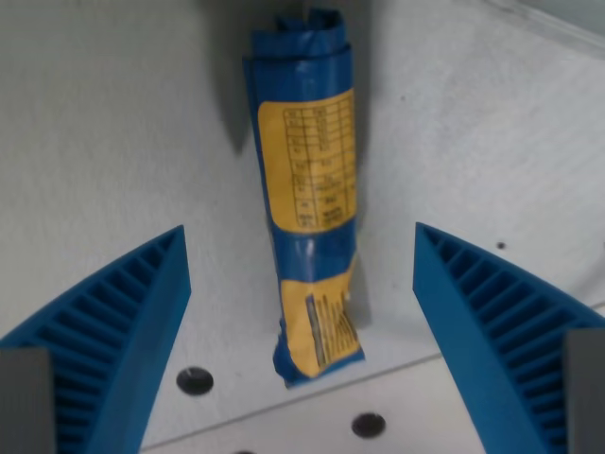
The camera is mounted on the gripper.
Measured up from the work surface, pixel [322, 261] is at 3.2 cm.
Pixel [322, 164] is 3.3 cm above the work surface.
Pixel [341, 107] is 3.1 cm above the work surface.
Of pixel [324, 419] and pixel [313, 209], pixel [313, 209] is higher.
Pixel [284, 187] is 2.9 cm above the work surface.
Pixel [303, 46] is 3.2 cm above the work surface.
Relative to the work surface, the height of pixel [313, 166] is 3.3 cm.
